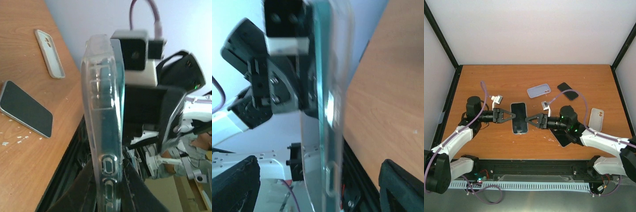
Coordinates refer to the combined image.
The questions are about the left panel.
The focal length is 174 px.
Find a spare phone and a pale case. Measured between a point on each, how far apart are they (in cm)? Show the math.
Spare phone: at (24, 108), depth ~ 35.3 cm
Pale case: at (49, 53), depth ~ 54.1 cm
Offset across the image ~ 17.2 cm
Depth offset = 54.1 - 35.3 = 18.8 cm
Distance = sqrt(offset across the image**2 + depth offset**2) = sqrt(17.2**2 + 18.8**2) = 25.5 cm
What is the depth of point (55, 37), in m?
0.638
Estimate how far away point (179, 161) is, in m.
0.853
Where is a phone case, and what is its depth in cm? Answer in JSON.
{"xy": [100, 115], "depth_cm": 5.7}
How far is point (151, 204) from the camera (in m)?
0.052
